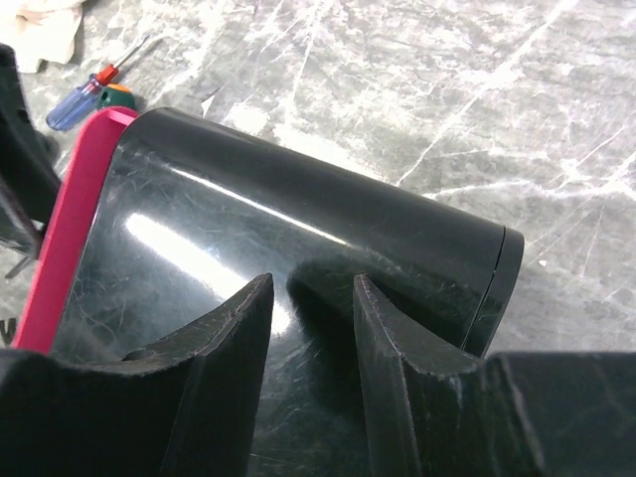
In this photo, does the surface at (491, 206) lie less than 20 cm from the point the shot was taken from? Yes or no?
no
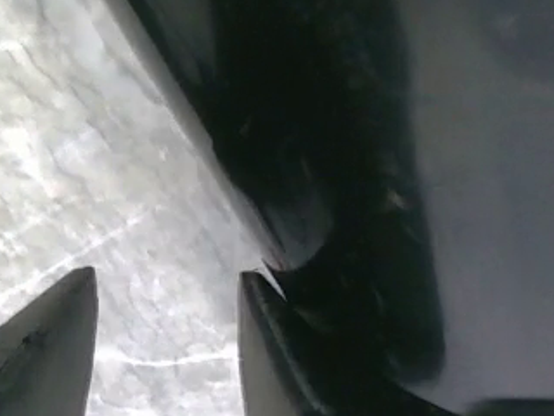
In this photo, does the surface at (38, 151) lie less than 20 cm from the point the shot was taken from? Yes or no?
no
